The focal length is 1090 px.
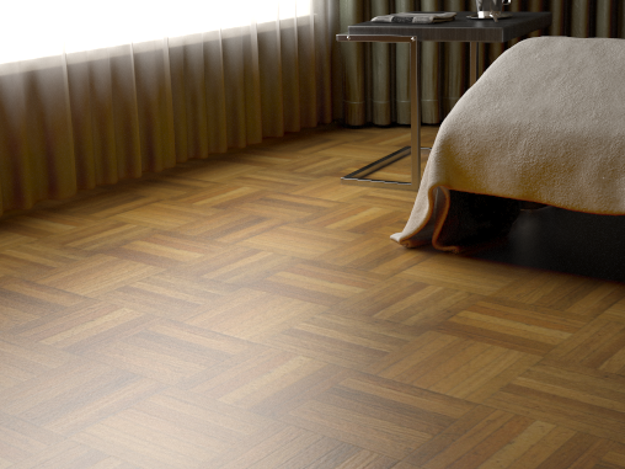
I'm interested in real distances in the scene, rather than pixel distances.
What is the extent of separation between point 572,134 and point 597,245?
0.43 meters

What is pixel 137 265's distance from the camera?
9.30 feet

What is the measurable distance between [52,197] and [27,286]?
739 mm

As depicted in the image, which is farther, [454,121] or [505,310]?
[454,121]

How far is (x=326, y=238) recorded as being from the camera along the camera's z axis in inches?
119

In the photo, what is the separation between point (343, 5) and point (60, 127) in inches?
60.3

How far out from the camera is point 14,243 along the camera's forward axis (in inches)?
121

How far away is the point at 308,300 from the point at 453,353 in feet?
1.46

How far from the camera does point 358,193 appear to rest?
11.4 feet

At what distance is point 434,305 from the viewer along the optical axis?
97.6 inches

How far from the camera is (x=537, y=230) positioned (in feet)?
9.93

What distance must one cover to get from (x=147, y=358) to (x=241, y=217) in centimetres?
108

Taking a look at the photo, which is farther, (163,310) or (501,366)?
(163,310)

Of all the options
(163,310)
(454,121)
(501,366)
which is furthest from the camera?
(454,121)

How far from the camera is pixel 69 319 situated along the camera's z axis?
96.8 inches

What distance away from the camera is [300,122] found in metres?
4.38

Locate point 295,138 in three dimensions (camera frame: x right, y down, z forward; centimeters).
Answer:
(-7, -39, 438)

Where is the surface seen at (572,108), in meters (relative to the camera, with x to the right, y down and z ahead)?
(0.62, -0.30, 2.62)

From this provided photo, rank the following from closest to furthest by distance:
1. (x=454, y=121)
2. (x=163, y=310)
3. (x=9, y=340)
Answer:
1. (x=9, y=340)
2. (x=163, y=310)
3. (x=454, y=121)

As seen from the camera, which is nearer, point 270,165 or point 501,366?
point 501,366

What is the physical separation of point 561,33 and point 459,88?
515 millimetres

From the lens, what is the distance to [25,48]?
3234 millimetres

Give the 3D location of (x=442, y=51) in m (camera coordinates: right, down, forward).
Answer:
(0.53, -0.75, 4.48)
